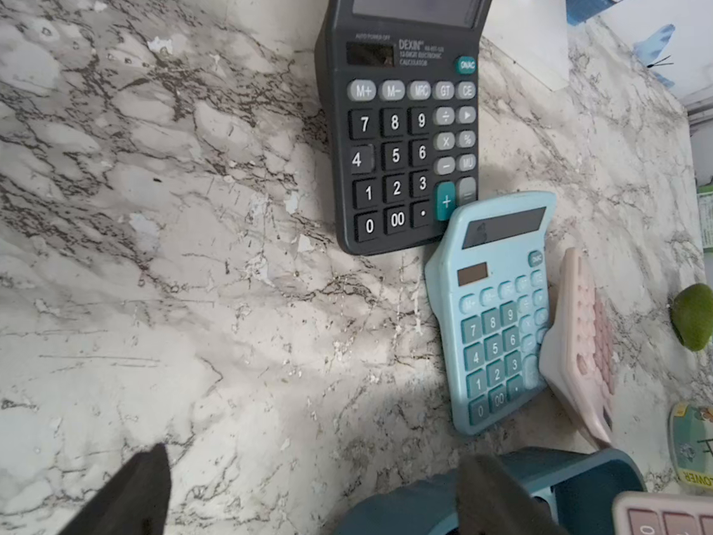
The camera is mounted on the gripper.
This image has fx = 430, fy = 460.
If the photo were flipped upside down, which of the keys-up blue calculator at [484, 273] or the black calculator at [396, 51] would end up nearer the top edge?
the keys-up blue calculator
Suppose the picture is drawn on a screen starting at its top row. Which shows up first, the black calculator at [396, 51] or the keys-up blue calculator at [484, 273]?
the black calculator
